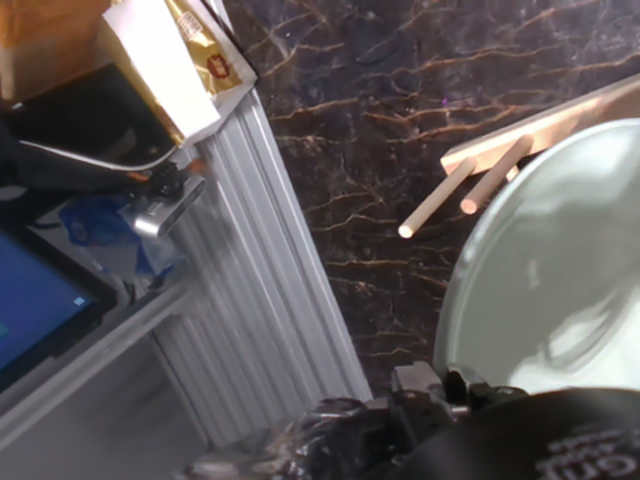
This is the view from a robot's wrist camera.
Q1. So which is further, the point at x=251, y=171 or the point at x=212, y=346?
A) the point at x=251, y=171
B) the point at x=212, y=346
A1. B

Q2. Given the point at x=470, y=107 and the point at x=303, y=206, return the one closer to the camera.
A) the point at x=303, y=206
B) the point at x=470, y=107
A2. B

Q3. which of the point at x=163, y=32 and the point at x=19, y=448 does the camera see from farther away
A) the point at x=163, y=32
B) the point at x=19, y=448
A3. B

Q4. quick q: the point at x=371, y=22 under 600 mm from the cam?
A) No
B) Yes
A4. B

